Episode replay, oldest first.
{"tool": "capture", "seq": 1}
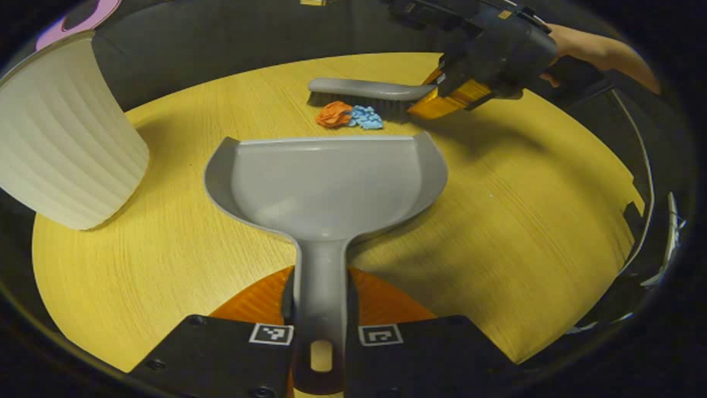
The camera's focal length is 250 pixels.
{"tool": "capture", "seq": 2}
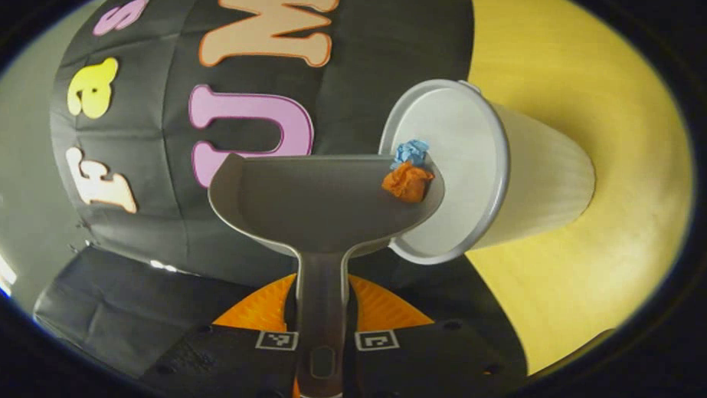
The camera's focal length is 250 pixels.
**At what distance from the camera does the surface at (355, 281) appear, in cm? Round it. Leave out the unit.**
12

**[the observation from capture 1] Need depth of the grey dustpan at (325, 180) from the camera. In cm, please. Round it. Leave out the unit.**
21

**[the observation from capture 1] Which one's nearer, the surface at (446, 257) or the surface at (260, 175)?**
surface at (446, 257)

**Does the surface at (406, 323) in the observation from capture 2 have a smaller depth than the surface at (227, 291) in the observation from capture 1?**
Yes.

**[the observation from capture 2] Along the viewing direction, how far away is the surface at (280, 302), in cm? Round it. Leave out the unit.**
10

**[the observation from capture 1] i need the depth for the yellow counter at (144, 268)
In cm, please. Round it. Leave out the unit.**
15

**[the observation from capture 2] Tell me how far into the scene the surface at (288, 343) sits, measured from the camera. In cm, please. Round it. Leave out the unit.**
6

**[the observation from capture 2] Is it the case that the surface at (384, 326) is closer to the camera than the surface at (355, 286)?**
Yes.

